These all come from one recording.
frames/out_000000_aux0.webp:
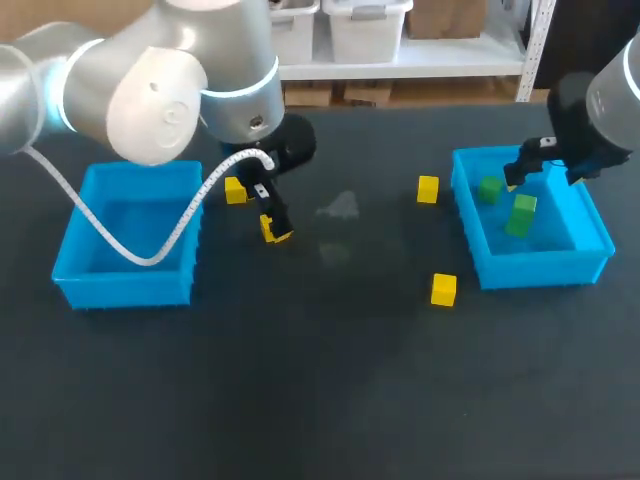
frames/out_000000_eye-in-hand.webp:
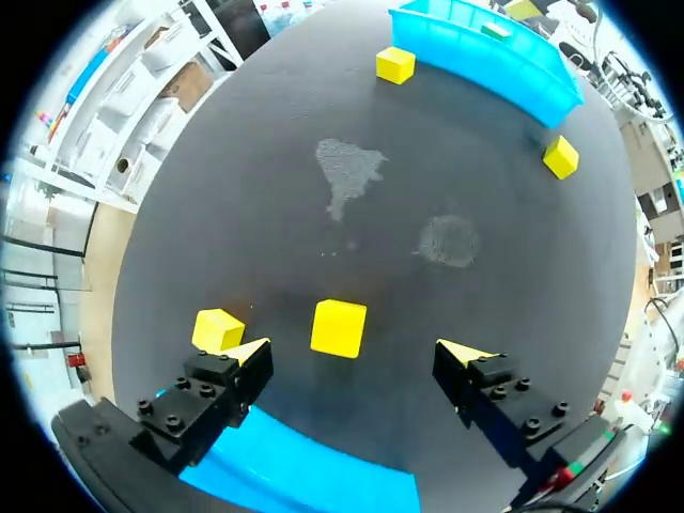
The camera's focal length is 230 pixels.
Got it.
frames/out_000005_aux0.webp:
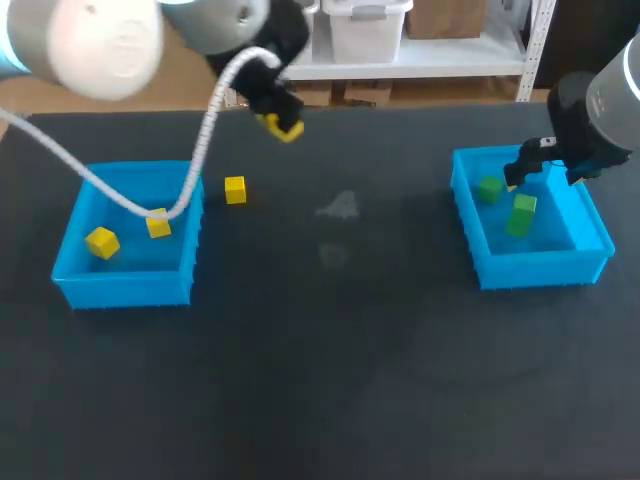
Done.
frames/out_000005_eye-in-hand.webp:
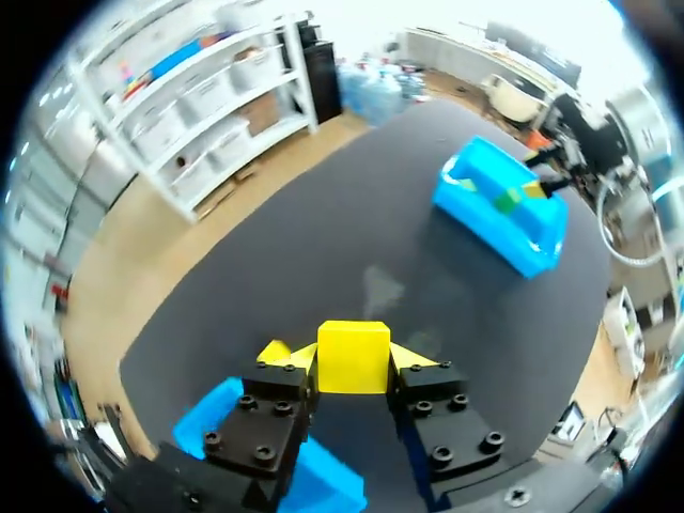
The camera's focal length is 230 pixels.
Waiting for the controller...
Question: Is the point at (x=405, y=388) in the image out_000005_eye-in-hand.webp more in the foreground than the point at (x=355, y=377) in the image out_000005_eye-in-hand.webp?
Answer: yes

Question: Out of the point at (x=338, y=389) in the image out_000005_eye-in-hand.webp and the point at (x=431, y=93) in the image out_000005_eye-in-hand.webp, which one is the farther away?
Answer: the point at (x=431, y=93) in the image out_000005_eye-in-hand.webp

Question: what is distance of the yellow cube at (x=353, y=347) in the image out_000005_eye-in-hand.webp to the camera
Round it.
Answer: 10 cm

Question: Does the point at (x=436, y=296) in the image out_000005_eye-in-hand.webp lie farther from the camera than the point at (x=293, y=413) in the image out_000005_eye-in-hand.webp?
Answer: yes

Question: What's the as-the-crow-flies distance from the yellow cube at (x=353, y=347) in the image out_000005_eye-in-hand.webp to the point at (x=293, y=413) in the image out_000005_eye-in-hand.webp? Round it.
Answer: 5 cm

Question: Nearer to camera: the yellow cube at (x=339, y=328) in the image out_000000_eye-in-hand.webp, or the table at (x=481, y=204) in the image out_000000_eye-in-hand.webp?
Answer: the yellow cube

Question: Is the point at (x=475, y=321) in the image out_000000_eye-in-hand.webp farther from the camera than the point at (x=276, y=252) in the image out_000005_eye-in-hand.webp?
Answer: no

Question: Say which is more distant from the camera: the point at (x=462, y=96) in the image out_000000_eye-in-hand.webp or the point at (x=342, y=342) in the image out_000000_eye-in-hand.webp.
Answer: the point at (x=462, y=96) in the image out_000000_eye-in-hand.webp

